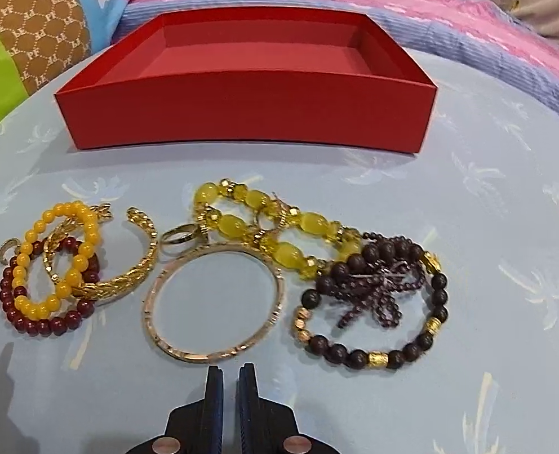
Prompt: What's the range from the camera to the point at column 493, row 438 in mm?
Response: 103

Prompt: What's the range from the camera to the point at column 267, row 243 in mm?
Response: 160

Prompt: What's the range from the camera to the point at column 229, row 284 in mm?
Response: 150

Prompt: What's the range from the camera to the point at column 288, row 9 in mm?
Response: 350

